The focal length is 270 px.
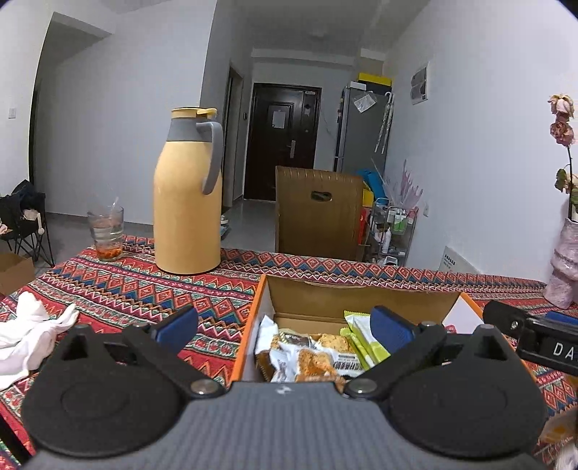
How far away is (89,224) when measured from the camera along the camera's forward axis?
0.453 meters

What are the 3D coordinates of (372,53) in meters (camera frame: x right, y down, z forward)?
(1.185, -2.536, 2.855)

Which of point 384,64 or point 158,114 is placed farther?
point 384,64

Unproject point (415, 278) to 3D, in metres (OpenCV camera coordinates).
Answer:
(0.299, 0.084, 0.564)

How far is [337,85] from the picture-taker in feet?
13.088

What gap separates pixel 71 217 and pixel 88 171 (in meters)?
0.770

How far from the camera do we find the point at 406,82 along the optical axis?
6.871 ft

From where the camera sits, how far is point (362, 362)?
0.282 m

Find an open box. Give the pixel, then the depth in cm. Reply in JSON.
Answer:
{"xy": [361, 298], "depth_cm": 37.8}

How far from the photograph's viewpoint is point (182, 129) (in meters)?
0.424

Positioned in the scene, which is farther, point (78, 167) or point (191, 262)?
point (78, 167)

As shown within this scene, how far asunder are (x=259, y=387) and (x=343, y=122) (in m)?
3.025

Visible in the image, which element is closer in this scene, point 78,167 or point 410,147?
point 410,147

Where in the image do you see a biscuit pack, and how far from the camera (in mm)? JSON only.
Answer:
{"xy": [310, 358], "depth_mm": 224}

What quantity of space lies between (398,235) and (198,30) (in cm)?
272.0

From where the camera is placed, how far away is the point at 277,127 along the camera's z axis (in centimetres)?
440.3

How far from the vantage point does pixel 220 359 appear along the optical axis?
29.6cm

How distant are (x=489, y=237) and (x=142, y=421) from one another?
1387mm

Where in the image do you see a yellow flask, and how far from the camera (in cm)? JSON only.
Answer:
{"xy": [187, 203], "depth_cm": 44.5}

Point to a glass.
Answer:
(106,231)

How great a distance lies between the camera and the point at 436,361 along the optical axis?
0.083 metres
